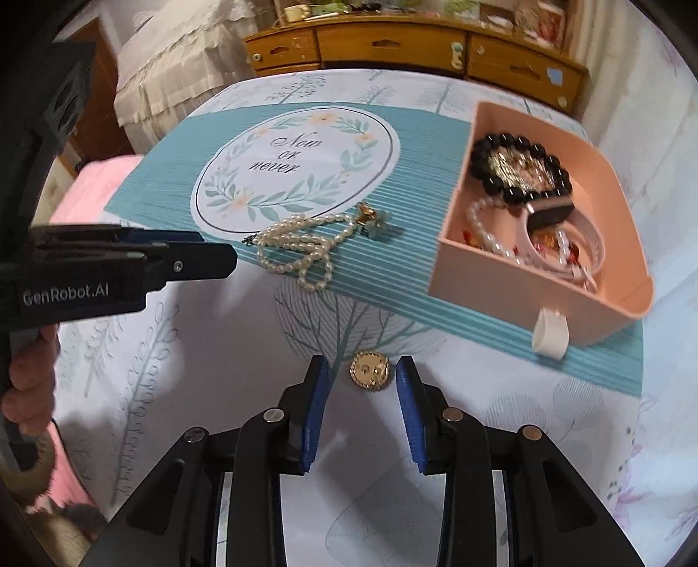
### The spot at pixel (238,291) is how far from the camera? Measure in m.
0.158 meters

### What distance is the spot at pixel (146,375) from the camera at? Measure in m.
0.140 meters

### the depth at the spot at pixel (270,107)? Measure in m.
0.278 meters

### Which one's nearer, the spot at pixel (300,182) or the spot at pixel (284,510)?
the spot at pixel (284,510)

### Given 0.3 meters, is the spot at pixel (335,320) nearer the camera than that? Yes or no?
yes

